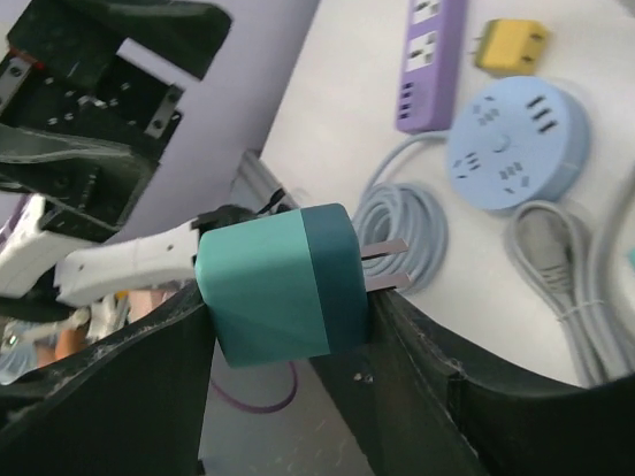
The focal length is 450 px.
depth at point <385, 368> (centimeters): 10.7
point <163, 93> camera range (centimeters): 27.6
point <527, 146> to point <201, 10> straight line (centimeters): 25.3
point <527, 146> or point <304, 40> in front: point <527, 146>
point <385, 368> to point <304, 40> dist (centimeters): 73.9
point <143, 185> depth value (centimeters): 21.5
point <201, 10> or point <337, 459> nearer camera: point <201, 10>
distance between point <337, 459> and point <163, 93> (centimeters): 43.1
